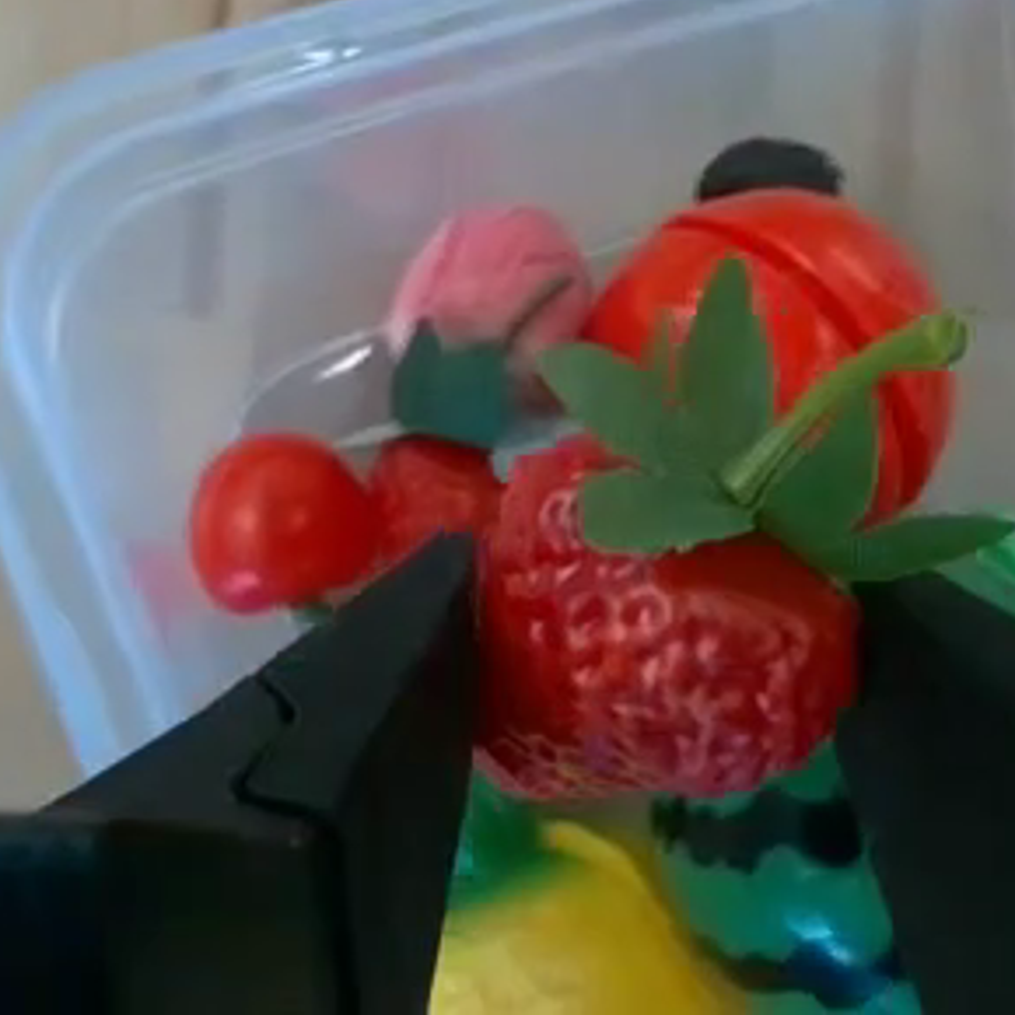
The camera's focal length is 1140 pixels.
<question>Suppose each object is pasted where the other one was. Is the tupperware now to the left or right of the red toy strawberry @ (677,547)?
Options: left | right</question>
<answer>left</answer>
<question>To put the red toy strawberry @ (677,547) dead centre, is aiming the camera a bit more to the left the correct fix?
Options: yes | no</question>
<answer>no</answer>
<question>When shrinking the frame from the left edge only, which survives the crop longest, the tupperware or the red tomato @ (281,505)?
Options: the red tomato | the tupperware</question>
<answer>the tupperware</answer>
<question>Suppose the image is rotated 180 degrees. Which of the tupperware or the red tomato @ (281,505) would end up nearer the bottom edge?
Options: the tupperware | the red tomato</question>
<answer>the tupperware</answer>
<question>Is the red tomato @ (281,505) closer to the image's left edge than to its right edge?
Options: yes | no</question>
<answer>yes</answer>
